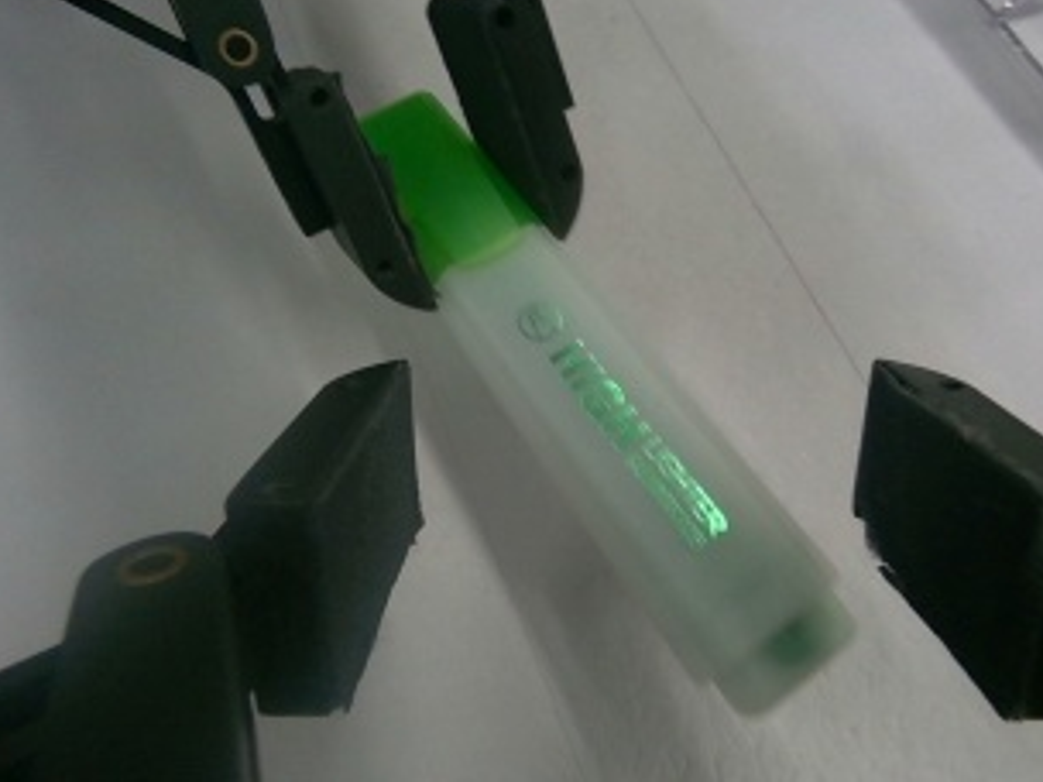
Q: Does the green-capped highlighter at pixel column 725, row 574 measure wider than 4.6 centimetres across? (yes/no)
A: no
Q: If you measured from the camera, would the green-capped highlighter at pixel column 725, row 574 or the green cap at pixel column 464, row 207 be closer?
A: the green-capped highlighter
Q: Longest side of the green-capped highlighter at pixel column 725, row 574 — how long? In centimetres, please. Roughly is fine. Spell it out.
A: twelve centimetres
